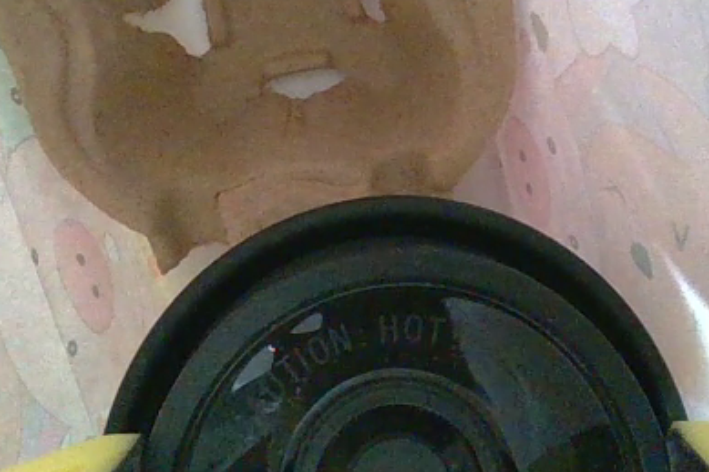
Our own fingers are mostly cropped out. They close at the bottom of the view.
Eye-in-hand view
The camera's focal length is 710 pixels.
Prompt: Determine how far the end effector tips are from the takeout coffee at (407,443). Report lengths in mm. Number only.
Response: 9

